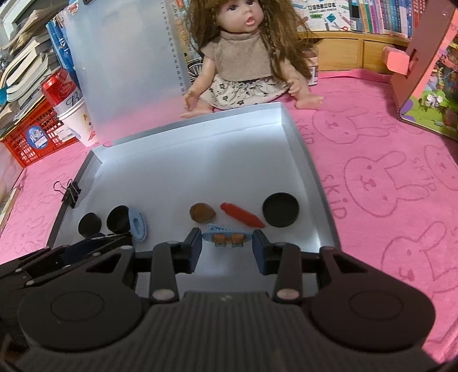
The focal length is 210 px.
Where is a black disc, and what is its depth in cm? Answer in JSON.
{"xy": [280, 208], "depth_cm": 18.5}
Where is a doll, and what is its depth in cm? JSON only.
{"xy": [250, 45], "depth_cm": 26.6}
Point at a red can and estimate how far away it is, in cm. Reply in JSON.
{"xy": [59, 88], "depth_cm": 27.4}
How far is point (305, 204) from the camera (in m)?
0.19
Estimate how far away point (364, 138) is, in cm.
22.8
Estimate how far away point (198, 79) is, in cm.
31.3
